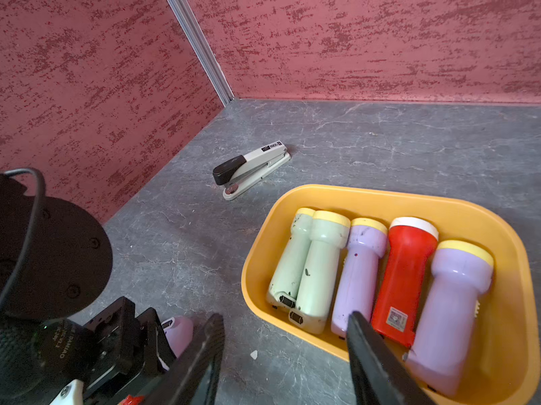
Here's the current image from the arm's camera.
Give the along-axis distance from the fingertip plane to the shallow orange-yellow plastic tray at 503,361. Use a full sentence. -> Projected onto the approach axis, the distance from the fingertips to the shallow orange-yellow plastic tray at 503,361 comes to 0.040 metres.
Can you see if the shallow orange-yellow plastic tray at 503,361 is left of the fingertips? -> No.
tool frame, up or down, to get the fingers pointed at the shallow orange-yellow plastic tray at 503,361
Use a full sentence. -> In the gripper's own frame, pointing straight at the shallow orange-yellow plastic tray at 503,361 requires the gripper to move down.
